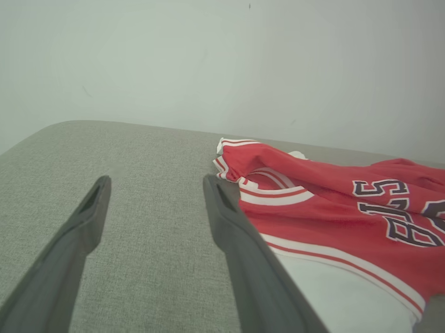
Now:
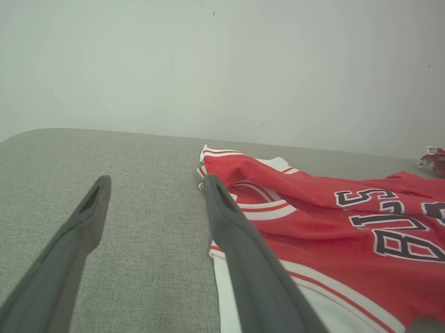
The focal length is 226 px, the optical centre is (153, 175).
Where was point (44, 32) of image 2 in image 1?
[79, 25]
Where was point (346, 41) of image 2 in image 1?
[389, 37]
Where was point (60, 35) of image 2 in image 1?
[94, 29]
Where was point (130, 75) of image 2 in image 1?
[161, 69]
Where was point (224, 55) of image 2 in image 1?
[258, 50]
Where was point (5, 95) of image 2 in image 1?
[39, 87]
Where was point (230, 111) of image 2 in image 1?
[261, 108]
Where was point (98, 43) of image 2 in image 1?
[131, 37]
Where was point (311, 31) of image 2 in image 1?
[353, 26]
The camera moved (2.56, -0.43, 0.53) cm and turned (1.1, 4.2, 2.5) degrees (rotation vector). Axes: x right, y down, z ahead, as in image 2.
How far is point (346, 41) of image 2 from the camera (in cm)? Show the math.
In image 1: (389, 37)
Lens distortion: too large to triangulate
Depth ≈ 51.7 cm
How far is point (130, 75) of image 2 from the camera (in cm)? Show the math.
In image 1: (161, 69)
Lens distortion: small
With the camera's turn undone = (161, 69) rotated by (-1.1, -4.2, -2.5) degrees = (140, 74)
Parallax in x = 140 - 130 = 10 px
Pixels from centre = 140 - 153 = -13 px
Depth = (focal length × move right - pixels from centre × move ahead) / parallax = (226 × 2.56 - (-13) × 0.53) / 10 = (578.56 - (-6.89)) / 10 = 585.45 / 10 = 58.5 cm
